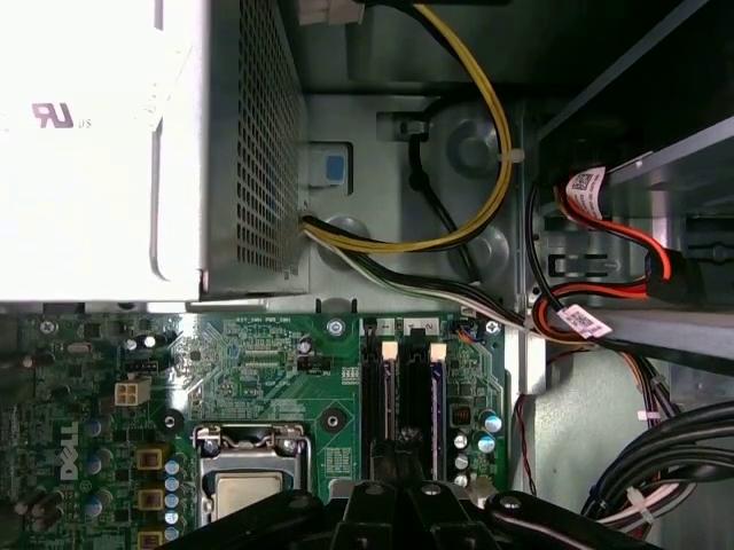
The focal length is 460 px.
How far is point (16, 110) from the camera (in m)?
0.07
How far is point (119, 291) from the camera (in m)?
0.07
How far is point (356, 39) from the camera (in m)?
0.17
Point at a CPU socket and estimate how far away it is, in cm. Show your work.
Position in the image: (250, 463)
Endpoints: (198, 475), (310, 469)
Span in pixels = √((310 − 198)² + (475 − 469)²) = 112 px
Real span ≈ 5.0 cm
Distance = focal length × real span / span in pixels = 460 × 5.0 / 112 = 20.5 cm
